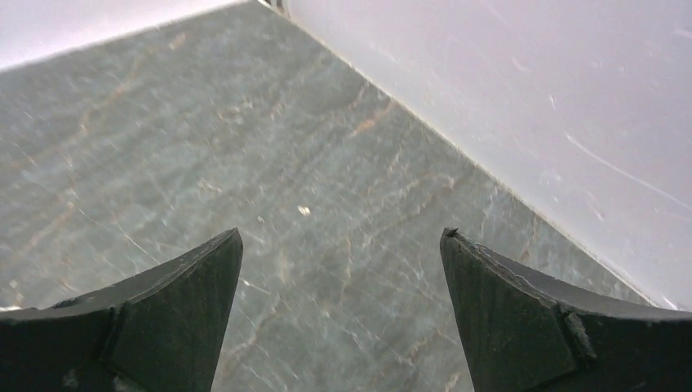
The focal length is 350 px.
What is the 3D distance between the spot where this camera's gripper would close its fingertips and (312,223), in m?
0.13

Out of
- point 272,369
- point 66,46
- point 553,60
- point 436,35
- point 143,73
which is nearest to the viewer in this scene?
point 272,369

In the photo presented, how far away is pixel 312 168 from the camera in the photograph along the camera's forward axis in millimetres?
308

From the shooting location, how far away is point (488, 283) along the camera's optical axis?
10.2 cm

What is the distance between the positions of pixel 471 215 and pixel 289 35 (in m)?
0.33

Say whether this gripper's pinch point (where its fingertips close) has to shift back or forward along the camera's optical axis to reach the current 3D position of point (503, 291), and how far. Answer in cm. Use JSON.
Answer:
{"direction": "back", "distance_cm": 5.8}

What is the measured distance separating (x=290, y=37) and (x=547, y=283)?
1.441 feet

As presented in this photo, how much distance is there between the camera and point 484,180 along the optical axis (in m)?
0.30

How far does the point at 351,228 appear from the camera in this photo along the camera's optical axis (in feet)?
0.89

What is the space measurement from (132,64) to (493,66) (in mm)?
398

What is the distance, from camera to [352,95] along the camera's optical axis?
373 millimetres

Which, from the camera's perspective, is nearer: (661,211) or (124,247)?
(661,211)

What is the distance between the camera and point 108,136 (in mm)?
337

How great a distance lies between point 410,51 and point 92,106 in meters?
0.33

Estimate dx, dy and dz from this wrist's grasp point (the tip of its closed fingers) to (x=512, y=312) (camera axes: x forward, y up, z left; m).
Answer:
(-0.062, -0.012, -0.043)

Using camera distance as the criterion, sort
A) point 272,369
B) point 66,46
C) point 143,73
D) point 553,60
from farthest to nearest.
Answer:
point 66,46, point 143,73, point 553,60, point 272,369

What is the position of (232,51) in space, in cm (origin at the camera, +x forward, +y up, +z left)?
(42.8, 17.7, 13.6)

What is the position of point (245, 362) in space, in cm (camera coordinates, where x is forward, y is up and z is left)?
(21.2, -10.0, 6.0)

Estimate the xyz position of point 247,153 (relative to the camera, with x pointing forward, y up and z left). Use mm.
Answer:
(321, 40, 88)

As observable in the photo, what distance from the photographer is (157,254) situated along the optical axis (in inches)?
10.16

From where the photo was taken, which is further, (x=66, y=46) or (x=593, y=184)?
(x=66, y=46)

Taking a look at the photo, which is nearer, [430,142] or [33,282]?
[33,282]

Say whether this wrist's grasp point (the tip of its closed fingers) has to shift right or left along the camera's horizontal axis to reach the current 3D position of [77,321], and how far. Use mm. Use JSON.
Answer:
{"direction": "left", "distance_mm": 43}

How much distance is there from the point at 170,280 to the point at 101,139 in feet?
1.04

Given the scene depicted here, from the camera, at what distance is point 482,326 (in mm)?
106

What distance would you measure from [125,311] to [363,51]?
0.39 meters

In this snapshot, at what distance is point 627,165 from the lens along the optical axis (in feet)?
0.77
